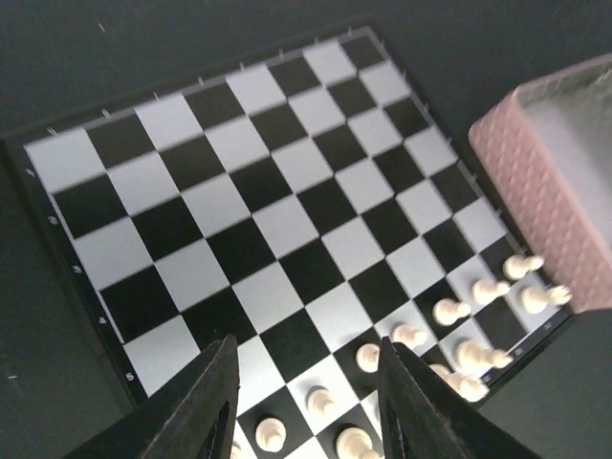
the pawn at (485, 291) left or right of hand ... right
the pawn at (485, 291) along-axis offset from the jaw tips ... 5.3 inches
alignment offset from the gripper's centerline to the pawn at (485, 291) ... right 4.5 inches and down 2.8 inches
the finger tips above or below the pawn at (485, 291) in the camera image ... below
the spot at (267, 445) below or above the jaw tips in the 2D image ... below
